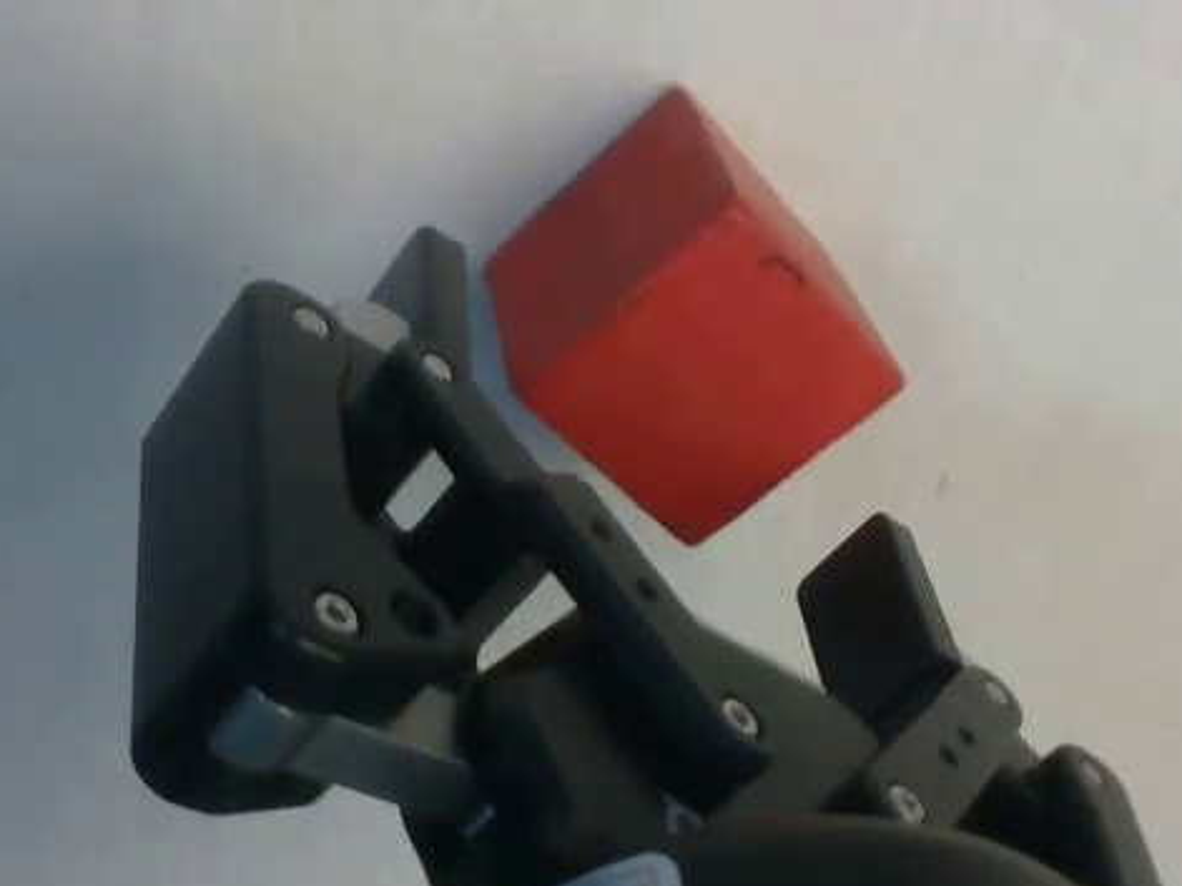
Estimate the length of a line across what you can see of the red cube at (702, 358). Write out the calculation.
Real span: about 6.7 cm
Endpoints: (559, 194), (798, 469)
Apparent span = sqrt((798 - 559)^2 + (469 - 194)^2) = 364 px
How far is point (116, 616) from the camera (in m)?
0.338
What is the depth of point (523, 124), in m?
0.277
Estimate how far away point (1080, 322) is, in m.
0.314
